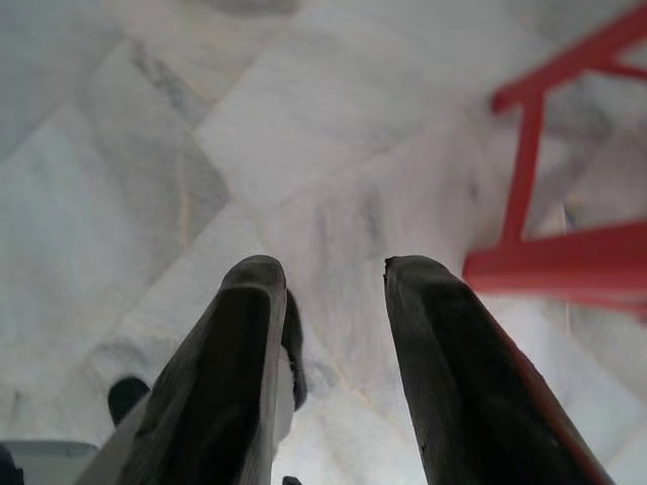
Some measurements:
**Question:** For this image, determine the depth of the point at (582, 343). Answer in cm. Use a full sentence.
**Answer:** The z-distance from the camera to the point at (582, 343) is 64.8 cm.

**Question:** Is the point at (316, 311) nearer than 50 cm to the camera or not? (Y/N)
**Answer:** N.

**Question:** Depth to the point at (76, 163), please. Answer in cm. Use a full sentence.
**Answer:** The estimated depth of the point at (76, 163) from the camera is 67.1 cm.

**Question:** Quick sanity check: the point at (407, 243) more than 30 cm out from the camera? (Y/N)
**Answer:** Y.

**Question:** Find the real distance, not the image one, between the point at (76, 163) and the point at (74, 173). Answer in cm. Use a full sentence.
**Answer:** The estimated distance from the point at (74, 173) to the point at (76, 163) is 1.7 cm.

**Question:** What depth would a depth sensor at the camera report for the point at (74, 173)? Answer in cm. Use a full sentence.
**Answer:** Measured from the camera, the point at (74, 173) is 67.0 cm away.

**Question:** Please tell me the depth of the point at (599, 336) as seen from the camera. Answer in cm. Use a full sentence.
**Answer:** In this image, the depth of the point at (599, 336) is roughly 64.8 cm.

